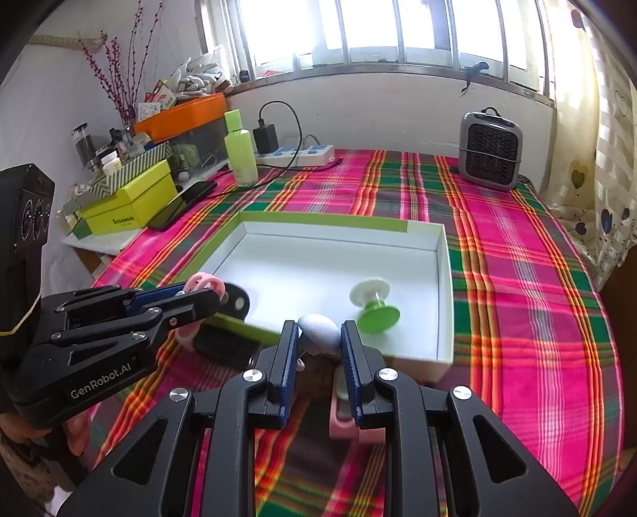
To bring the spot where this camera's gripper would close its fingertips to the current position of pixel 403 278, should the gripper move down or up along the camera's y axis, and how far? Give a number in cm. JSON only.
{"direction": "up", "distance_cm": 2.6}

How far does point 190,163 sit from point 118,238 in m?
0.29

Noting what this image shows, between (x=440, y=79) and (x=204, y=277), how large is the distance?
2.103 feet

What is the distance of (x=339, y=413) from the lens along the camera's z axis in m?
0.13

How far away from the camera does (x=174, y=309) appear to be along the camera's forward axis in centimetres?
12.5

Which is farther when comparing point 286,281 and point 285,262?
point 285,262

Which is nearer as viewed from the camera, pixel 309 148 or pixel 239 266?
pixel 239 266

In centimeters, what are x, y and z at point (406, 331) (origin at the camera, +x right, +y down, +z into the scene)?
(7.1, 5.1, 18.1)

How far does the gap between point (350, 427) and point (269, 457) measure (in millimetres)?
61

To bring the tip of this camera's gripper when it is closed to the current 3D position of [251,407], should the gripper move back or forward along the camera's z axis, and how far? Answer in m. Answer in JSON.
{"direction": "back", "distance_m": 0.063}

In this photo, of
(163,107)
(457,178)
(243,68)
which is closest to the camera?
(457,178)

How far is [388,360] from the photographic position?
0.449 feet

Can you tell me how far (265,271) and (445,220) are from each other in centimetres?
23.4

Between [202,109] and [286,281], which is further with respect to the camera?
[202,109]

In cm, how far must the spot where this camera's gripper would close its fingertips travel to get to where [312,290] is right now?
10.0

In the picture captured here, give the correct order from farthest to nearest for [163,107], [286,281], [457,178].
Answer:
1. [163,107]
2. [457,178]
3. [286,281]

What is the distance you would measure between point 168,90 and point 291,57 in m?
0.34

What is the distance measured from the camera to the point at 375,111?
0.52 metres

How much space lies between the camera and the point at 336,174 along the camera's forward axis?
0.42 m

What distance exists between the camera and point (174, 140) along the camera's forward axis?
50.7 cm

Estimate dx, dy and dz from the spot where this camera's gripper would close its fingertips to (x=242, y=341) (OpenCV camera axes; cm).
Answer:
(-5.7, 2.0, 4.5)

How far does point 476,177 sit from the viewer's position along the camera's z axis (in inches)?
13.47

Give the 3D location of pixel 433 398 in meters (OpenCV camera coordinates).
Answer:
(0.039, 0.044, 0.066)

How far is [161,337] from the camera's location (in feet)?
0.34

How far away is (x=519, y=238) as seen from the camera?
240 millimetres

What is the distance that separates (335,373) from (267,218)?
0.20m

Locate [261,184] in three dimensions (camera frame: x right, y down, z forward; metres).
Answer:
(-0.106, -0.159, 0.444)
